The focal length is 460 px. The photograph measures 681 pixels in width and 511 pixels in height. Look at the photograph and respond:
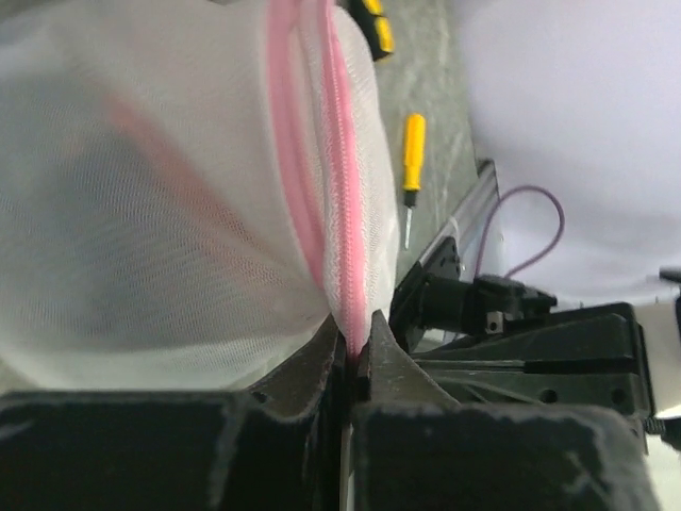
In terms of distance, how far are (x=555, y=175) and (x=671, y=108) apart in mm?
171

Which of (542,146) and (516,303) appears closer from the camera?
(516,303)

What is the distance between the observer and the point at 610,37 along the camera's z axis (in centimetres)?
52.4

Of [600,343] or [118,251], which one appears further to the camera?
[600,343]

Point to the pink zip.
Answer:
[339, 160]

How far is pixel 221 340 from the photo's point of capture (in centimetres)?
18.3

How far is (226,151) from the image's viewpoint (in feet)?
0.556

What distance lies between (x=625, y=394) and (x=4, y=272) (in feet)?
0.950

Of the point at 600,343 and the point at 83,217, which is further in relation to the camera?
the point at 600,343

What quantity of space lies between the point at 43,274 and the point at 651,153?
0.666 m

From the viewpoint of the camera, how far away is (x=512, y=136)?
669 mm

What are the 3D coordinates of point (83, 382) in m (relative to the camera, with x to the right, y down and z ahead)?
(-0.114, 0.057, 0.214)

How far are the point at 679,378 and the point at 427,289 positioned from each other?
1.080 ft

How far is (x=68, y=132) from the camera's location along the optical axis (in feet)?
0.639

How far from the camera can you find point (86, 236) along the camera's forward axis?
191 millimetres

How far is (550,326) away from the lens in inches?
10.17

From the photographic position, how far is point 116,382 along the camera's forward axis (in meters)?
0.208

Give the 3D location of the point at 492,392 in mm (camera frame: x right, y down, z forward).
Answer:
(81, 72, 236)
